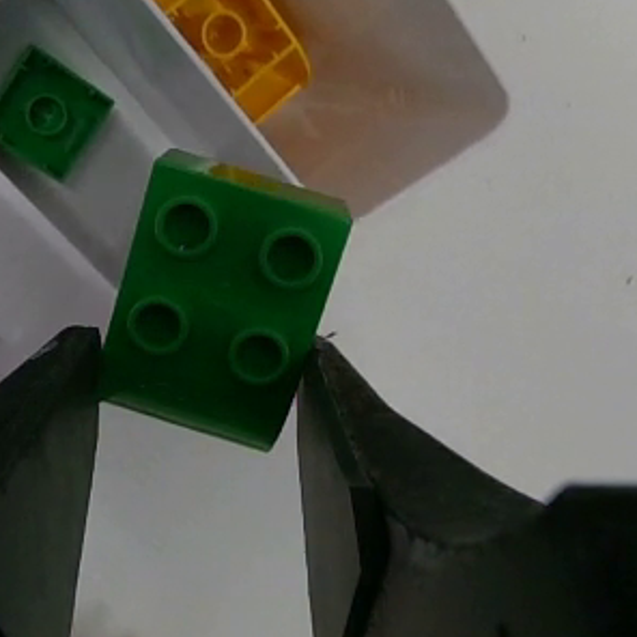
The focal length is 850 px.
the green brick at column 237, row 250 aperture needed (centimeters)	3.1
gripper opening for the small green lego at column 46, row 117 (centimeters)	3.1
